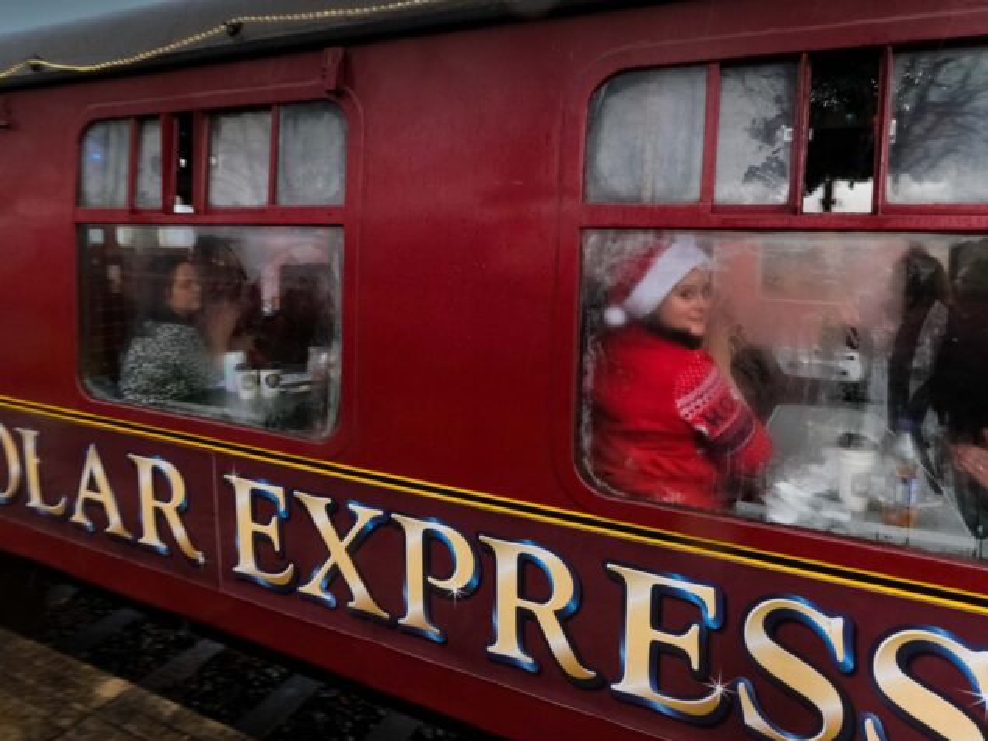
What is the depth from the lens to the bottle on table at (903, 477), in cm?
173.9
